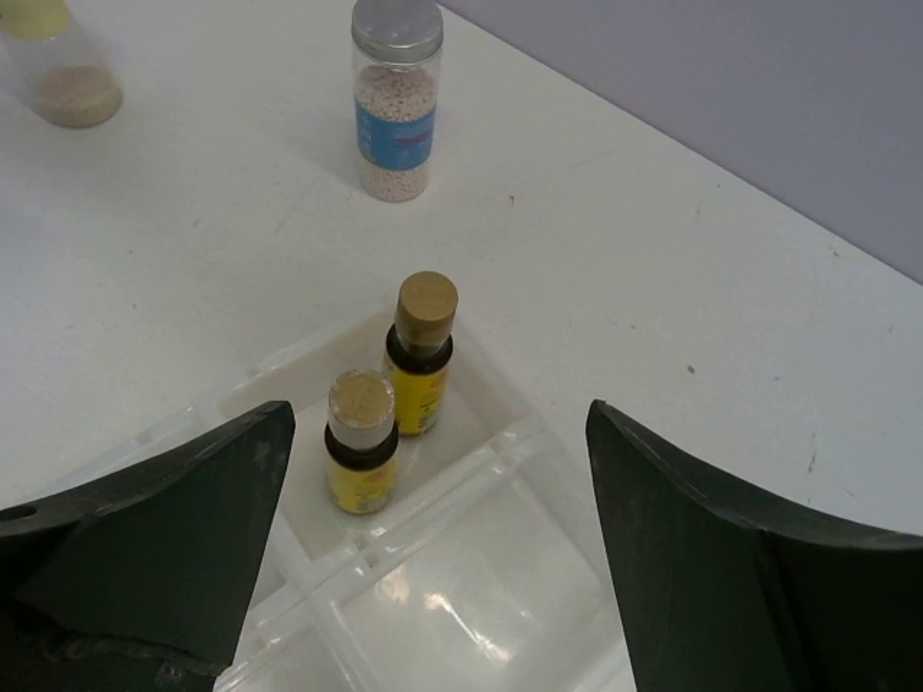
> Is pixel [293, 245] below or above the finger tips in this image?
above
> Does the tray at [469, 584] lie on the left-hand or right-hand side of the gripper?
right
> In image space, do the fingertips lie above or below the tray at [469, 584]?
above
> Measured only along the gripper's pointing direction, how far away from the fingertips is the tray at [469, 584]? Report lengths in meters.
0.031
